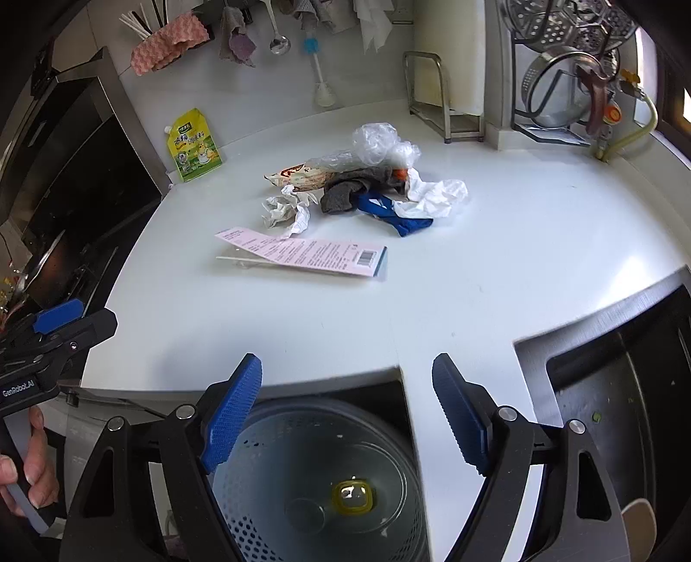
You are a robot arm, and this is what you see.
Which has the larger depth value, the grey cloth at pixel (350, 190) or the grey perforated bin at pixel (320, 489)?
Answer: grey perforated bin
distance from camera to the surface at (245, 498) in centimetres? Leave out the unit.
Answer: 27.0
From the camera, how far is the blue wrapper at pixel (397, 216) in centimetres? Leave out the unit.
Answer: 27.0
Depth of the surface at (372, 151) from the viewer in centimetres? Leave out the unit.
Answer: 26.5
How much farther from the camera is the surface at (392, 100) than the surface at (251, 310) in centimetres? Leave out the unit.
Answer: 24.8
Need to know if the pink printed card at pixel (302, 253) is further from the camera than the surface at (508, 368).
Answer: Yes
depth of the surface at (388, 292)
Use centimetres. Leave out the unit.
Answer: 23.4
